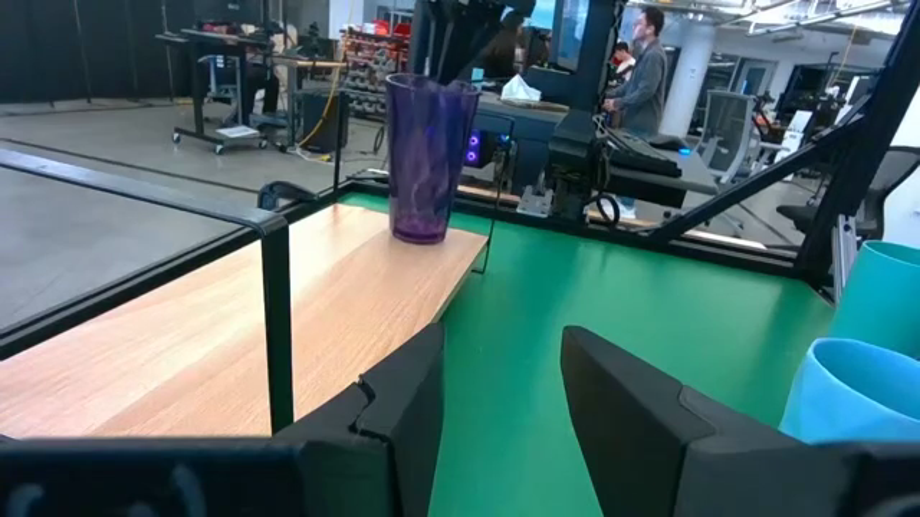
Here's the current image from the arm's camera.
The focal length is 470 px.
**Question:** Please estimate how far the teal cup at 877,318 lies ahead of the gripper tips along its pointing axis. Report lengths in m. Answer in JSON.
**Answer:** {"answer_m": 0.237}

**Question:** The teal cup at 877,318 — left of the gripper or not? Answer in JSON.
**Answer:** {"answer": false}

